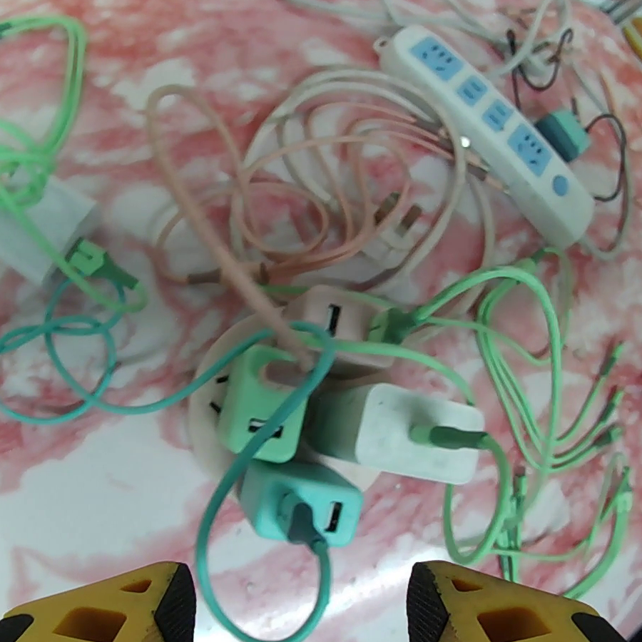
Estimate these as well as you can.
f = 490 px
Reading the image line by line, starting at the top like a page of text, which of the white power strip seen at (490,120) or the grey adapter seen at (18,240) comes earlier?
the white power strip
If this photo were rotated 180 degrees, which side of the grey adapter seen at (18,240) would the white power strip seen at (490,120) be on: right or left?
left
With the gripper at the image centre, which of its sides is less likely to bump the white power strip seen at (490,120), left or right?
left
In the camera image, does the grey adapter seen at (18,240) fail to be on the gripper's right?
yes
